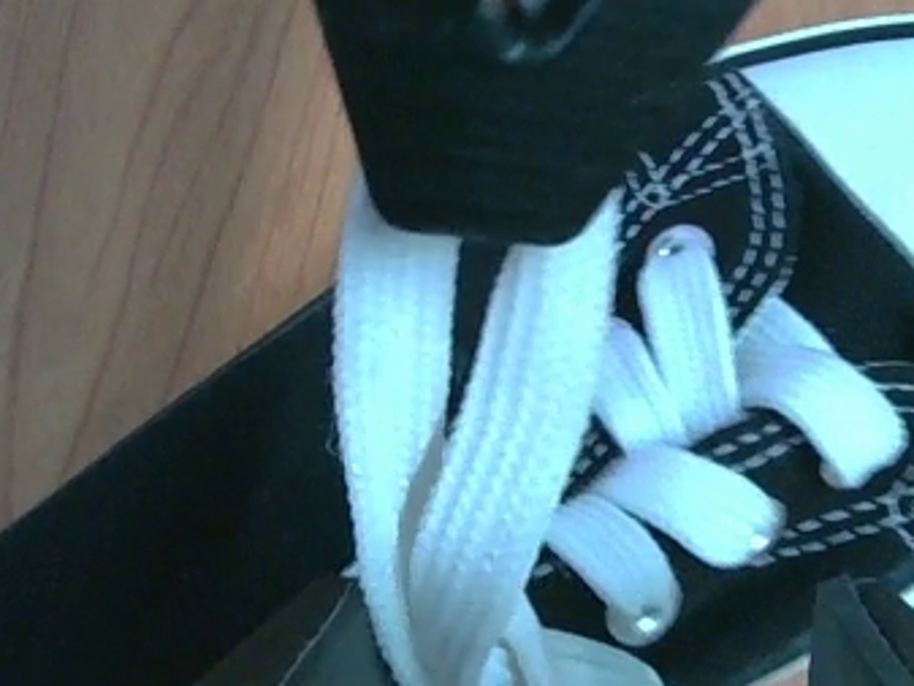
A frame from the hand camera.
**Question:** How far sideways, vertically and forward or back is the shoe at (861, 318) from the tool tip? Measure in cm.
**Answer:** right 3.4, then up 0.6, then forward 5.2

